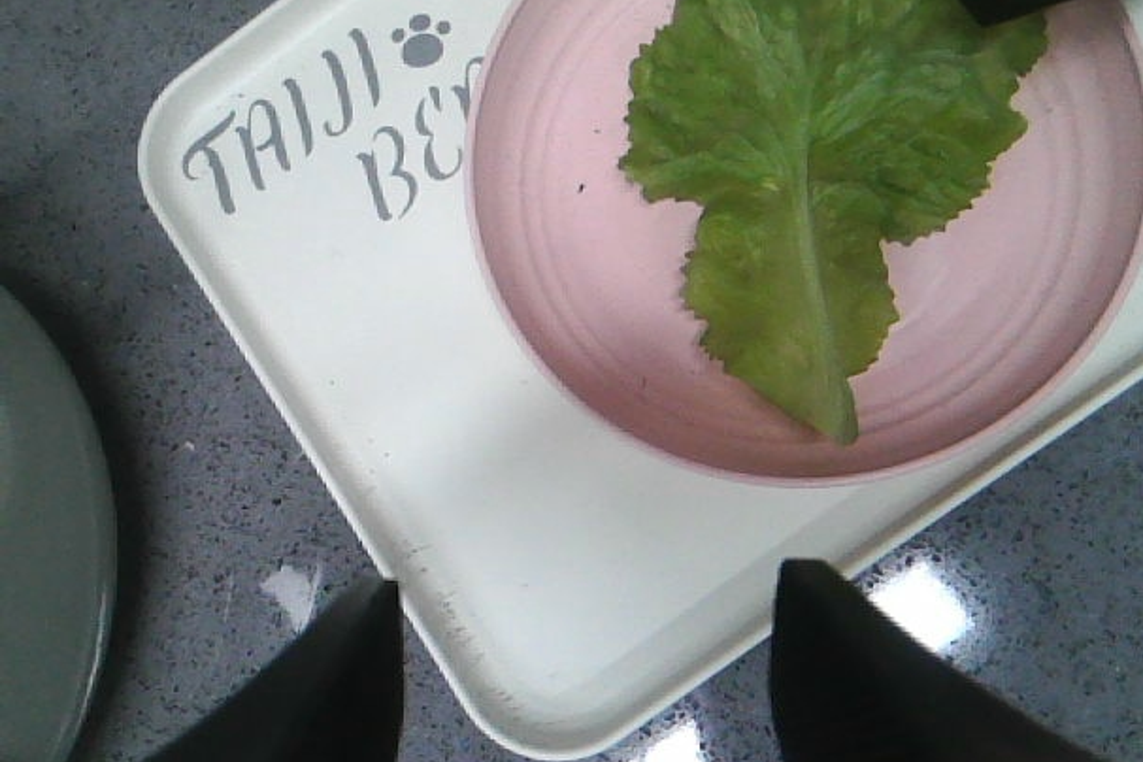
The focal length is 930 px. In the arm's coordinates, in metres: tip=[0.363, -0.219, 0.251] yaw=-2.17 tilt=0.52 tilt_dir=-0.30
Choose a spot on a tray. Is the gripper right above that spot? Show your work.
Tray: at (585, 576)
Spot straight below the gripper: (660, 558)
Offset right in the picture ≈ -0.024 m
Offset up in the picture ≈ -0.006 m
Picture right, in the arm's axes = (cos(yaw), sin(yaw)) = (cos(-2.17), sin(-2.17)) = (-0.564, -0.826)
Picture up, in the arm's axes = (-sin(yaw), cos(yaw)) = (0.826, -0.564)
Move = offset right × picture right + offset up × picture up = -0.024 × (-0.564, -0.826) + (-0.006) × (0.826, -0.564) = (0.009, 0.023) m
New position = tip + move = (0.363, -0.219) + (0.009, 0.023) = (0.372, -0.196) m
Distance to move = √(0.009² + 0.023²) = 0.025 m
Lined up (within 0.02 m)? 0.025 ≥ 0.02, so no
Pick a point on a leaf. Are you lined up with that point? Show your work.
Leaf: at (832, 119)
Spot straight below the gripper: (660, 558)
Offset right in the picture ≈ 0.052 m
Offset up in the picture ≈ 0.133 m
Picture right, in the arm's axes = (cos(yaw), sin(yaw)) = (cos(-2.17), sin(-2.17)) = (-0.564, -0.826)
Picture up, in the arm's axes = (-sin(yaw), cos(yaw)) = (0.826, -0.564)
Move = offset right × picture right + offset up × picture up = 0.052 × (-0.564, -0.826) + 0.133 × (0.826, -0.564) = (0.081, -0.118) m
New position = tip + move = (0.363, -0.219) + (0.081, -0.118) = (0.444, -0.337) m
Distance to move = √(0.081² + (-0.118)²) = 0.143 m
Lined up (within 0.02 m)? 0.143 ≥ 0.02, so no
